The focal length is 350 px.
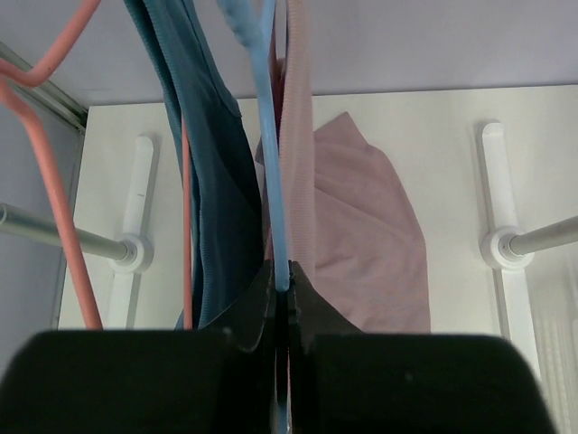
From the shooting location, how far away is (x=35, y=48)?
457mm

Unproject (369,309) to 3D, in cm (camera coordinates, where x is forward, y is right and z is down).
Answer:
(47.2, 10.7, 12.0)

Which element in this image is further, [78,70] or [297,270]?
[78,70]

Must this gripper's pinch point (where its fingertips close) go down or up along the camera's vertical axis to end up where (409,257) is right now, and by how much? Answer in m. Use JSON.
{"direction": "down", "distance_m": 0.032}

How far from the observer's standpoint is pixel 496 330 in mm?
462

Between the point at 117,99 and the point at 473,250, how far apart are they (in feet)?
1.952

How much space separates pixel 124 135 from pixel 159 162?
81 mm

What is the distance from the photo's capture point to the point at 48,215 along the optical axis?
54.4 centimetres

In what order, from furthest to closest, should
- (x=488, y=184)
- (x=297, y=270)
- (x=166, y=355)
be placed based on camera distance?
(x=488, y=184) → (x=297, y=270) → (x=166, y=355)

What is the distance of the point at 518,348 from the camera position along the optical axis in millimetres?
436

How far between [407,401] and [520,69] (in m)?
0.609

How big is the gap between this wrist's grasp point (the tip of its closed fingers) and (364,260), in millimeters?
359

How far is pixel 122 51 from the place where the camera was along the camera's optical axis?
46.1 cm

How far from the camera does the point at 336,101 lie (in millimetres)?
552

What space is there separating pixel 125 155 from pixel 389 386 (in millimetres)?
607

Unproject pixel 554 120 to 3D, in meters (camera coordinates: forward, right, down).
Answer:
(0.519, 0.395, -0.148)

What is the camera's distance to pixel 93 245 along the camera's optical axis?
1.319 ft

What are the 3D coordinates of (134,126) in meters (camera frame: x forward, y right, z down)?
(0.570, -0.254, -0.153)

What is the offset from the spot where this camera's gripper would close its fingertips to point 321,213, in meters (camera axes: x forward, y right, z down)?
(0.360, 0.047, -0.029)

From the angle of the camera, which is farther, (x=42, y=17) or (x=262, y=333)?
(x=42, y=17)

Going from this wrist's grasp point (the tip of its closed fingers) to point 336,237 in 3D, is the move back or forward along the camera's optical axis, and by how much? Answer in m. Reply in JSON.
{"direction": "forward", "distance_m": 0.350}

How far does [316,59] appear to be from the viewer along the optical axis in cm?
47.5

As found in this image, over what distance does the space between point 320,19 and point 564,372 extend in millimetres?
532

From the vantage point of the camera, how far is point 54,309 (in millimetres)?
532

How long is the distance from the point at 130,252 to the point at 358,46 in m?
0.411

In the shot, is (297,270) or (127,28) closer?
(297,270)

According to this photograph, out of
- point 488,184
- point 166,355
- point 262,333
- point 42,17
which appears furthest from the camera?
point 488,184
